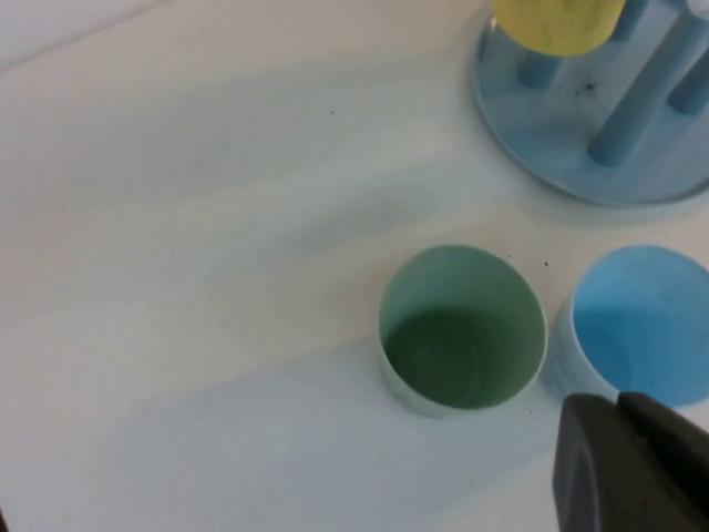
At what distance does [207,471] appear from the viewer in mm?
359

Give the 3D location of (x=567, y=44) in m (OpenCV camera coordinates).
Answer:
(0.121, -0.128, 0.374)

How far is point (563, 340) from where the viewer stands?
0.328 metres

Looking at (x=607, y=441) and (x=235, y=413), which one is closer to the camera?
(x=607, y=441)

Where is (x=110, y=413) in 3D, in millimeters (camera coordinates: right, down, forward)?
(-131, 76, 368)

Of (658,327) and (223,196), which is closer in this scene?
(658,327)

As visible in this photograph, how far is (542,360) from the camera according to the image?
301 mm

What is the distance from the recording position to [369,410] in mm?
374

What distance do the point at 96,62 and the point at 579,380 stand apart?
0.360 meters

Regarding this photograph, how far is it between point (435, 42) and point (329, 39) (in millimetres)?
73

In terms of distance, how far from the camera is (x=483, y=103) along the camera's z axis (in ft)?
1.448

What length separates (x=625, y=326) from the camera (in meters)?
0.366

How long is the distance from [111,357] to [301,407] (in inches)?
4.37

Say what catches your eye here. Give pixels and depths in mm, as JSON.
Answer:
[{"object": "stand", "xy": [575, 144], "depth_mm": 432}, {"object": "cup", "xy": [557, 23], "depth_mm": 365}]

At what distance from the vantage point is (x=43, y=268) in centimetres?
39.5

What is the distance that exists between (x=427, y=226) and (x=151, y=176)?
17.5 centimetres

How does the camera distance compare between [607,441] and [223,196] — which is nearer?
[607,441]

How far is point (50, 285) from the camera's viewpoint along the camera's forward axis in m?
0.392
